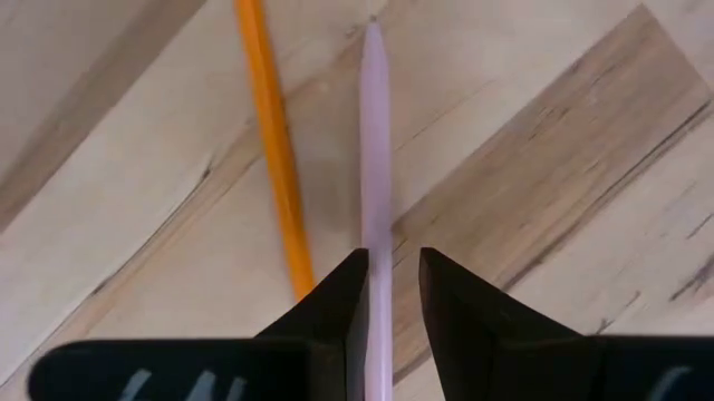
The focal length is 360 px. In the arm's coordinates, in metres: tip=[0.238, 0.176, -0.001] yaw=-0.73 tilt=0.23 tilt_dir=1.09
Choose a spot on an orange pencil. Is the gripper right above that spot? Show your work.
Orange pencil: pixel (286, 163)
Going straight down, the gripper lands at: (397, 255)
Error right in the image ~ -0.035 m
Error up in the image ~ 0.030 m
Image right, in the arm's axes = (cos(yaw), sin(yaw)) = (cos(-0.73), sin(-0.73)) = (0.745, -0.667)
Image up, in the arm's axes = (-sin(yaw), cos(yaw)) = (0.667, 0.745)
Move = error right * image right + error up * image up = -0.035 * (0.745, -0.667) + 0.030 * (0.667, 0.745) = (-0.006, 0.046) m
Target = tip + move = (0.238, 0.176) + (-0.006, 0.046) = (0.232, 0.222) m
Distance to move = sqrt((-0.006)**2 + 0.046**2) = 0.046 m
Lined up (within 0.02 m)? 0.046 >= 0.02, so no
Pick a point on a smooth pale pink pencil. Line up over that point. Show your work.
Smooth pale pink pencil: pixel (375, 70)
Going straight down, the gripper lands at: (397, 255)
Error right in the image ~ -0.007 m
Error up in the image ~ 0.058 m
Image right, in the arm's axes = (cos(yaw), sin(yaw)) = (cos(-0.73), sin(-0.73)) = (0.745, -0.667)
Image up, in the arm's axes = (-sin(yaw), cos(yaw)) = (0.667, 0.745)
Move = error right * image right + error up * image up = -0.007 * (0.745, -0.667) + 0.058 * (0.667, 0.745) = (0.033, 0.048) m
Target = tip + move = (0.238, 0.176) + (0.033, 0.048) = (0.271, 0.224) m
Distance to move = sqrt(0.033**2 + 0.048**2) = 0.058 m
Lined up already (within 0.02 m)? 0.058 >= 0.02, so no
